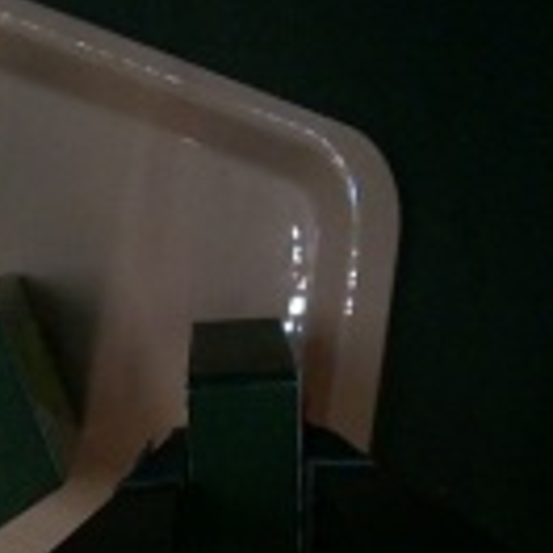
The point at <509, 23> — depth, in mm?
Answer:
179 millimeters.
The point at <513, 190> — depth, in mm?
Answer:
183 millimeters.
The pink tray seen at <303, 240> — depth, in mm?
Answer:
176 millimeters.
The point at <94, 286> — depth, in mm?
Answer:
168 millimeters.
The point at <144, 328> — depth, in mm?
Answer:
170 millimeters.
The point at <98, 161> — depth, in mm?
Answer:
167 millimeters.
